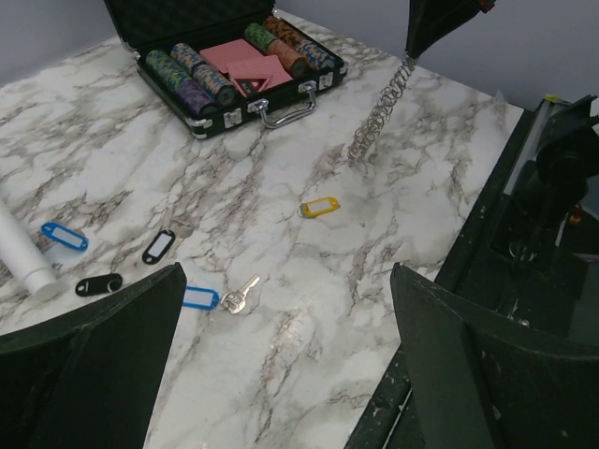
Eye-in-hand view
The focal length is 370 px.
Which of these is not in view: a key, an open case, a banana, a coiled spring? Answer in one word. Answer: Banana
Does the white cylinder seen at 23,257 lie on the left-hand or right-hand side of the gripper? Answer: left
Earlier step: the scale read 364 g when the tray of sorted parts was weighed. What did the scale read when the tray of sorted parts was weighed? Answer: 364 g
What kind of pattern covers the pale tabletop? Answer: It has a marble pattern with grey and brownish veins.
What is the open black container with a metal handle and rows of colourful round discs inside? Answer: It is a poker chip case.
Is the yellow tag seen at 320,206 on the left or right of the gripper as seen in the photo? Answer: right
